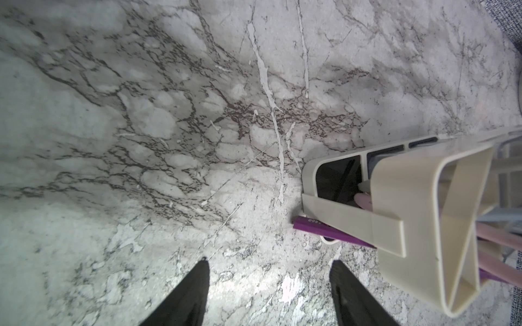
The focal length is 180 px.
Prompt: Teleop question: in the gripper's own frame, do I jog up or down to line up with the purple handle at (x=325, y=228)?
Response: Move down.

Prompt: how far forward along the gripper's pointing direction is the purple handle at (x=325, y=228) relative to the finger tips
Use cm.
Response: That'd be 5.7 centimeters.

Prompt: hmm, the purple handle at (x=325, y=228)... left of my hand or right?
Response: Right for the purple handle at (x=325, y=228).

